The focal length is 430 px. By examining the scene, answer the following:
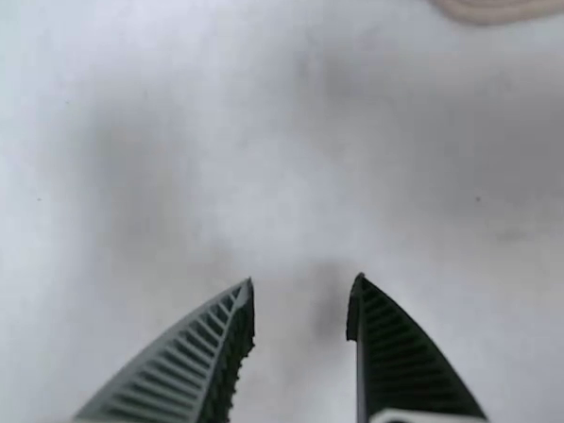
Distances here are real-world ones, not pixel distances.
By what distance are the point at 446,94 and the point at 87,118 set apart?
16.2cm

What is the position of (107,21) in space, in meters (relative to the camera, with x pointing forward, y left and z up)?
(0.209, 0.085, 0.093)

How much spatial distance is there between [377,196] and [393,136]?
2.4 cm

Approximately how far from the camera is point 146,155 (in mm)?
196

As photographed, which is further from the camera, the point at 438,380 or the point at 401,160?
the point at 401,160

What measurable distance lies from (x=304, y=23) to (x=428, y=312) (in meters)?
0.124

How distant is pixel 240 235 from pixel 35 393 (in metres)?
0.129

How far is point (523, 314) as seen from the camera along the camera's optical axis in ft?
0.475

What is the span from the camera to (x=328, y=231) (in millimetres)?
166

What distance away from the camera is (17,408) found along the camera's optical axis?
0.206 m

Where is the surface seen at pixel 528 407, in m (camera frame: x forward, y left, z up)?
(0.139, -0.080, -0.064)

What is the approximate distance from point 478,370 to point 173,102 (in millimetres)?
162

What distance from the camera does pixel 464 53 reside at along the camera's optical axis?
0.516 ft

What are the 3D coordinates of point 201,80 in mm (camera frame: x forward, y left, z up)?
(190, 36, 58)

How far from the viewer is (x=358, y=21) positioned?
17.1cm

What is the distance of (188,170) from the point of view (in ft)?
0.618

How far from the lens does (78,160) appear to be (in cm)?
20.7

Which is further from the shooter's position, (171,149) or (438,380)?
(171,149)

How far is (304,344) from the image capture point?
16.7 centimetres

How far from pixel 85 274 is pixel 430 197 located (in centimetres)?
15.7

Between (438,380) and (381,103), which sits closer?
(438,380)
